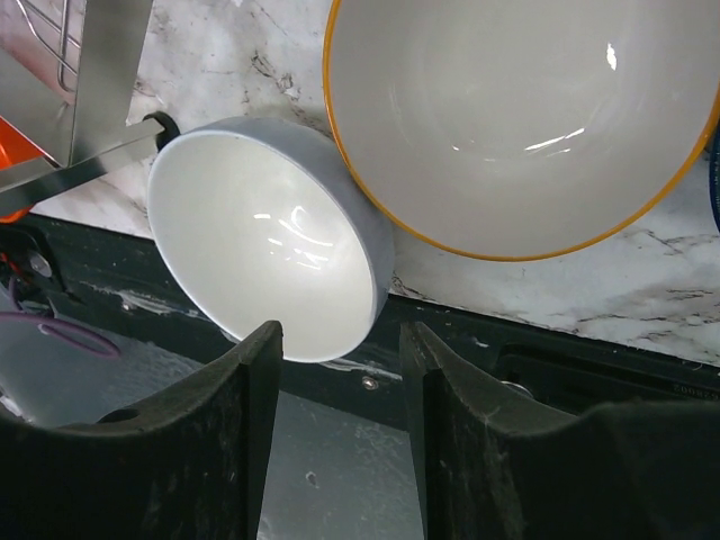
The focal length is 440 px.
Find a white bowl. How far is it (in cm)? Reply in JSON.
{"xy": [266, 230], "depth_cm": 25.2}
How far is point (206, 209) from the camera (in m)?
0.222
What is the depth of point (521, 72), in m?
0.157
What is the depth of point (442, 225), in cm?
16.4
